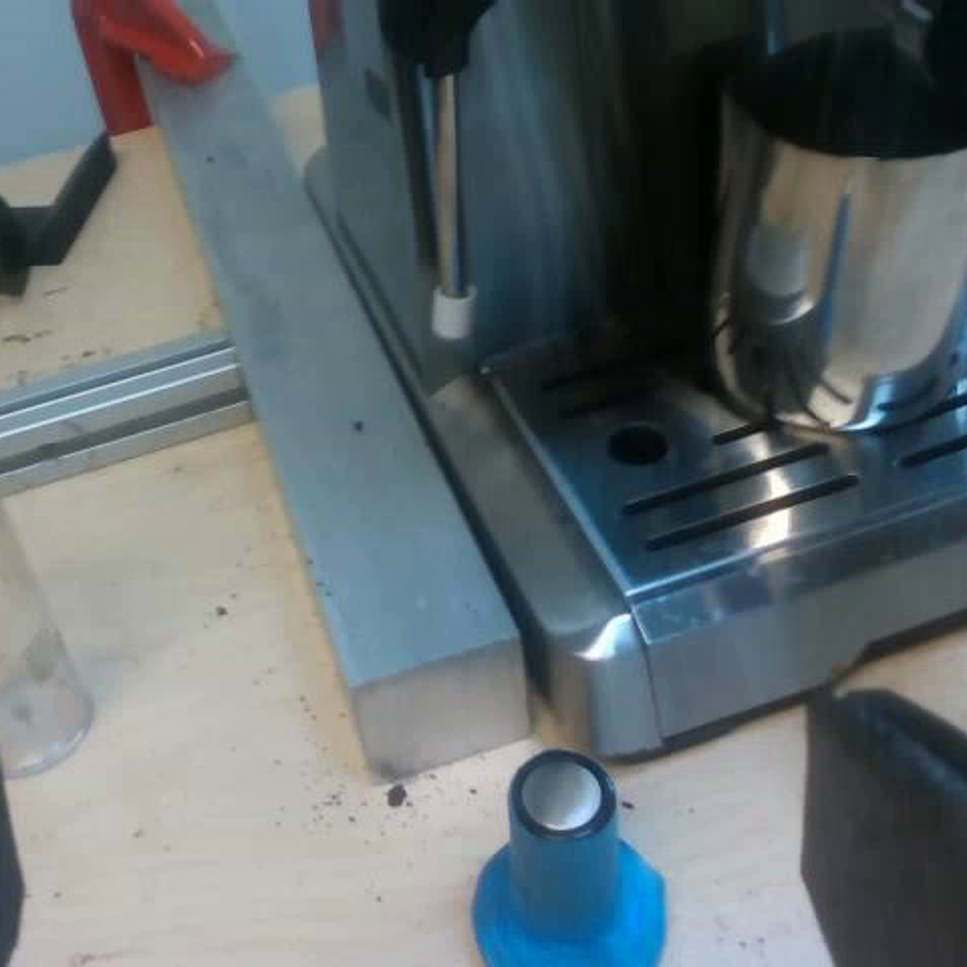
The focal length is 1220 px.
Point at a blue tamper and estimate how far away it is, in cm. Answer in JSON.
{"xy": [571, 877], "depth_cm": 28.9}
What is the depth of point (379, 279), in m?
0.454
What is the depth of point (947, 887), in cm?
9.1
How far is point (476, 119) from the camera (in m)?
0.355
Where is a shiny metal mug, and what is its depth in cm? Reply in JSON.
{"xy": [853, 232], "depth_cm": 32.6}
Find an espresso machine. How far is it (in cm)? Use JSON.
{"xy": [510, 164], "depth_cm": 36.9}
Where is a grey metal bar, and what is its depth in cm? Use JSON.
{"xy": [327, 442], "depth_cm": 41.3}
